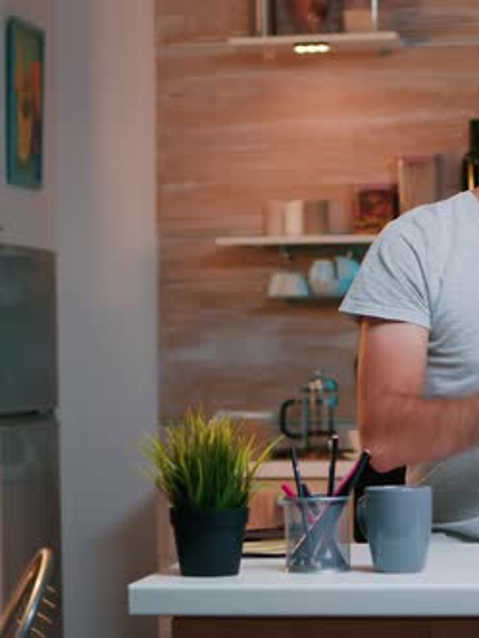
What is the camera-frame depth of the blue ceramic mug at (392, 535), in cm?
189.6
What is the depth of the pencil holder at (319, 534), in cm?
192.9
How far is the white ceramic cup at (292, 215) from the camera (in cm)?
514.1
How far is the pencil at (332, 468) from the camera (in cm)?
201.0
